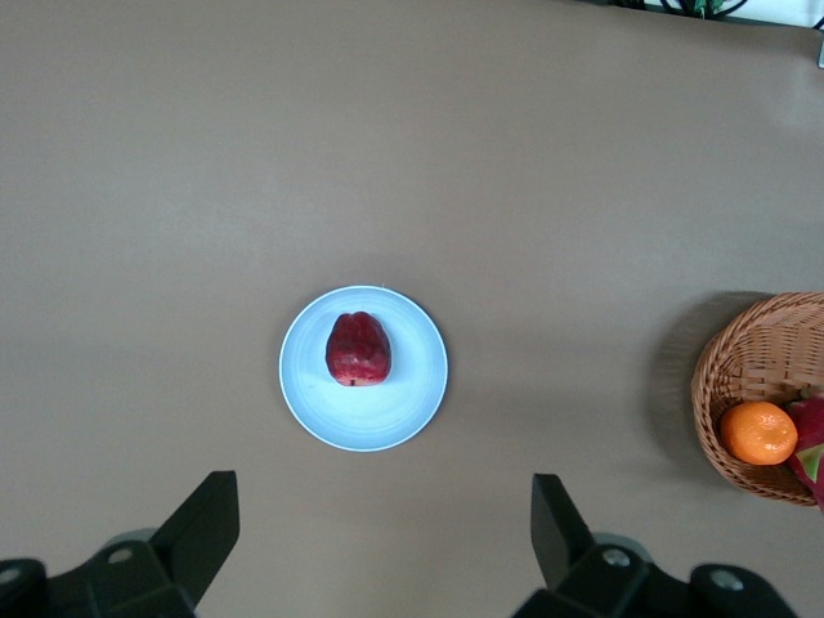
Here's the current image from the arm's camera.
Operator: Exceeds 3.9 cm in width: the dark red apple? Format: JSON
Robot: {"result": true}
Operator: Can you estimate how far the dark red apple at column 358, row 354 is from the blue plate at column 376, row 417? (in cm) Round it. Format: JSON
Robot: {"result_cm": 11}
Operator: 10 cm of clearance, enough for the blue plate? Format: JSON
Robot: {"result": false}
